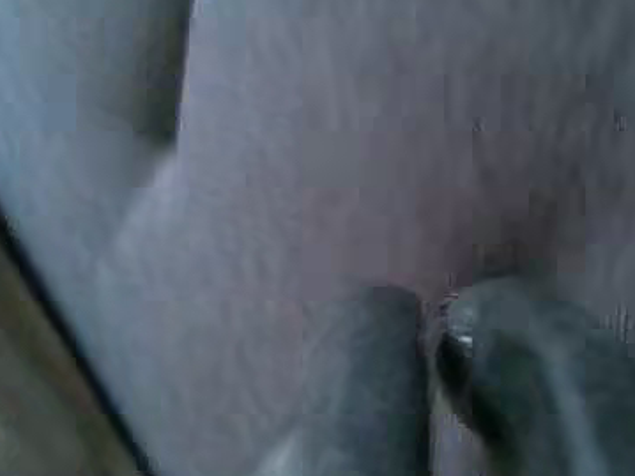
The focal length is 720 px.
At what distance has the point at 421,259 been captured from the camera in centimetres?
11.4

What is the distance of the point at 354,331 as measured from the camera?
83mm

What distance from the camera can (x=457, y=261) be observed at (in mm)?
107

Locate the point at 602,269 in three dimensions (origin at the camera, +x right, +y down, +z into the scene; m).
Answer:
(0.039, 0.004, 0.094)

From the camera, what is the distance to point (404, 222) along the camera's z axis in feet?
0.379

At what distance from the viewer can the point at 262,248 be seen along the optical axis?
15.4 cm

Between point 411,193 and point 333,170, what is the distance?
0.019 meters

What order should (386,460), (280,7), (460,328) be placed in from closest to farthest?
(386,460) < (460,328) < (280,7)

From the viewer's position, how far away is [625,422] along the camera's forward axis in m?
0.063

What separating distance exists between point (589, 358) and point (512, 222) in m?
0.027

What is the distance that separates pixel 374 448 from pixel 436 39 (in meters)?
0.063

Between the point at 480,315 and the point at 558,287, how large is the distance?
0.015 meters

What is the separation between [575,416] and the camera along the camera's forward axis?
6.4 centimetres

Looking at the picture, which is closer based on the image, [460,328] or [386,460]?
[386,460]

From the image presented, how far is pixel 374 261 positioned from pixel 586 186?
4.4cm

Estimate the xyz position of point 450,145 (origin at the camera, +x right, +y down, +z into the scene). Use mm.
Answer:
(19, -13, 103)

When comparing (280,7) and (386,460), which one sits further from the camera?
(280,7)

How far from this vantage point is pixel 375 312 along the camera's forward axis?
89mm

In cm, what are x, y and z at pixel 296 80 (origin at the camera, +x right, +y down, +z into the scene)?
(-0.3, -2.7, 12.6)

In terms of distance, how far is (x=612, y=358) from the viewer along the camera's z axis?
7.6cm

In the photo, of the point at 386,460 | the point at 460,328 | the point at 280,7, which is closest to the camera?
the point at 386,460

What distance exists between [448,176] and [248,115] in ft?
0.173
